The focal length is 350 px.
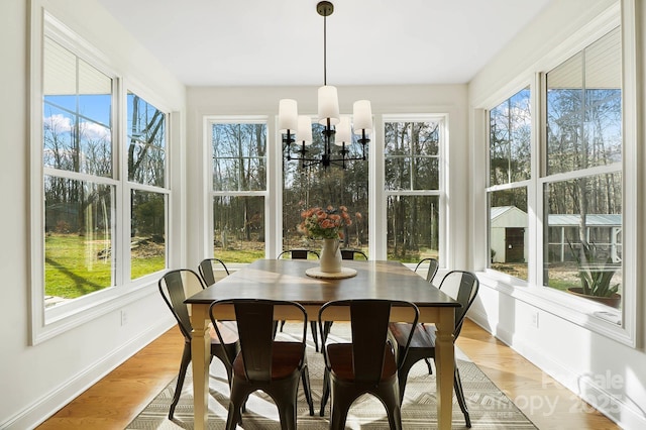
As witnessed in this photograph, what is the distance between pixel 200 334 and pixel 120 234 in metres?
1.74

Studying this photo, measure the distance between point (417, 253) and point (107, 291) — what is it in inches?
129

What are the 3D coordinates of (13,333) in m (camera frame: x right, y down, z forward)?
(-1.67, 0.64, 1.91)

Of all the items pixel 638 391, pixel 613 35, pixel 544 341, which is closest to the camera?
pixel 638 391

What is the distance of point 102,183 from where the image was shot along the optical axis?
9.32ft

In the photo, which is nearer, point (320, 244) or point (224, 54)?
point (224, 54)

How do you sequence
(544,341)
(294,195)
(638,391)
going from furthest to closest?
(294,195) → (544,341) → (638,391)

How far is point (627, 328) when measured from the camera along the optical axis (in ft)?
6.59

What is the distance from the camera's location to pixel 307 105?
423 centimetres

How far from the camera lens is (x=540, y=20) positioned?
285 cm

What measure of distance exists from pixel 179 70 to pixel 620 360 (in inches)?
174

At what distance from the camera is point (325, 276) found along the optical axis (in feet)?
7.95

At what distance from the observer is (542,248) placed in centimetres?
298

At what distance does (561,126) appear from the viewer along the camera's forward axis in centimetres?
278

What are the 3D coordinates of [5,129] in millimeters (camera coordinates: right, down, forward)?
(-1680, -452, 1875)

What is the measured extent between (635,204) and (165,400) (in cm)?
307

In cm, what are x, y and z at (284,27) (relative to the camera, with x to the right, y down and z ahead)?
(-32, -156, 296)

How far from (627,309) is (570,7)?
81.4 inches

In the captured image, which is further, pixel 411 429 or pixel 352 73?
pixel 352 73

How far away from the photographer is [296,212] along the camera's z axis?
14.5 ft

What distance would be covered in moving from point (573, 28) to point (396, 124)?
2.09 metres

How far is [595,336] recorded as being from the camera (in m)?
2.26

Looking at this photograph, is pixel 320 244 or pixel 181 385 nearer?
pixel 181 385
